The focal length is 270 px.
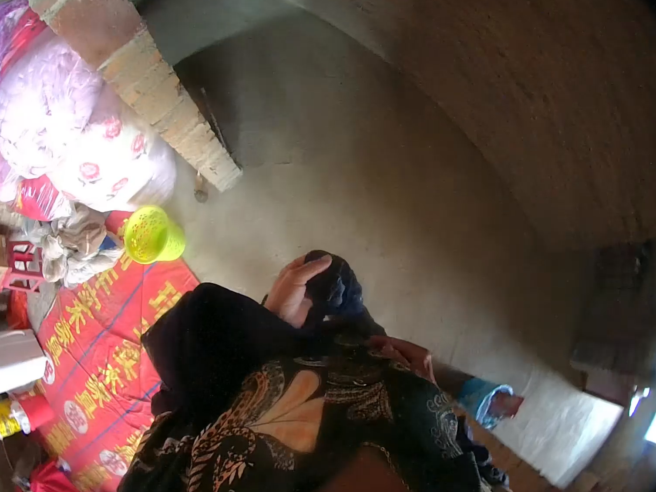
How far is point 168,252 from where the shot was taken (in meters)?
1.12

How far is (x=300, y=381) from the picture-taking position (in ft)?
0.76

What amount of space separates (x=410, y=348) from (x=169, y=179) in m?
1.37

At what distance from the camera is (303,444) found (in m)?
0.16

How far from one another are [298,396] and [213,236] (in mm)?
1246

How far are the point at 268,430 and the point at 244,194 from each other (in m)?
1.31

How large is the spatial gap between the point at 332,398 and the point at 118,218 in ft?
5.18

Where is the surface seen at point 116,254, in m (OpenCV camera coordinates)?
(-1.271, 0.053, 1.235)

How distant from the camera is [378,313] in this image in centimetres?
134.3

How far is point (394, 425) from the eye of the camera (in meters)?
0.19

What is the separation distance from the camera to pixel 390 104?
1.39 metres

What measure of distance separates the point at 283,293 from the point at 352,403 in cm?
16.3

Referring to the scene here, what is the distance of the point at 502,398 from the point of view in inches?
41.03

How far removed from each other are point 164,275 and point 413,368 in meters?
1.42

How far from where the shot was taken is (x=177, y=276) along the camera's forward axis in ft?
4.22

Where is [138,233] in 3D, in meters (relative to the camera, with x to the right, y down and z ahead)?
(-0.905, -0.061, 1.041)

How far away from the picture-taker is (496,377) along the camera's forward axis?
129.3 cm

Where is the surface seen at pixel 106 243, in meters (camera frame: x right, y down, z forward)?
(-1.301, -0.017, 1.166)
